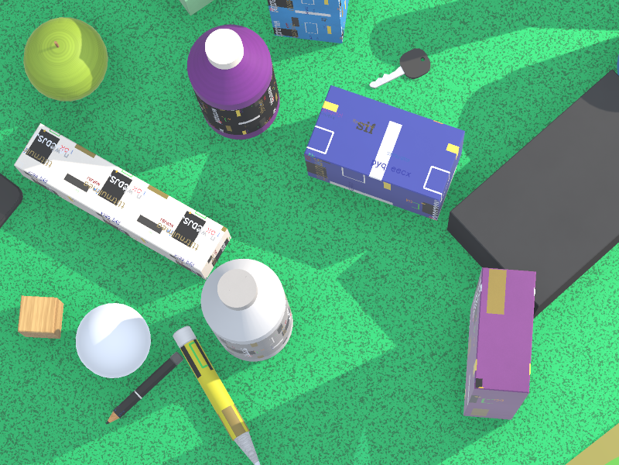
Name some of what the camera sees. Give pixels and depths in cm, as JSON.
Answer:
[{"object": "box", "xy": [551, 198], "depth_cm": 129.8}]

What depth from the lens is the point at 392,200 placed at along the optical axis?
1356 millimetres

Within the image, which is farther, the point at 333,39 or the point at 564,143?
the point at 333,39

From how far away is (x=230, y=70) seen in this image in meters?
1.27

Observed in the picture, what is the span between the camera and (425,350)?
4.410 ft

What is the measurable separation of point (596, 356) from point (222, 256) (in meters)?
0.33

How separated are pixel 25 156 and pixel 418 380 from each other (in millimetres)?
387

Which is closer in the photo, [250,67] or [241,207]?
[250,67]

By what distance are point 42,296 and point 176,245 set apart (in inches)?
5.18

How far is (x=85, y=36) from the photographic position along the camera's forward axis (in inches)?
53.52

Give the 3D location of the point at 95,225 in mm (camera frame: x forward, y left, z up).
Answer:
(1383, 187, 6)

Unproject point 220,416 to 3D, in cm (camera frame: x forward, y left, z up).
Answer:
(132.7, 7.5, -15.4)

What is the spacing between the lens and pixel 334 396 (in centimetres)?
133.9

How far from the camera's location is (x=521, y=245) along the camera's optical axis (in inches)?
50.81

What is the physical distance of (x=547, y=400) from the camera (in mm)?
1329

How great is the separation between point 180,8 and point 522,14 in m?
0.31

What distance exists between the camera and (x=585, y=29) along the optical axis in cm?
140.1
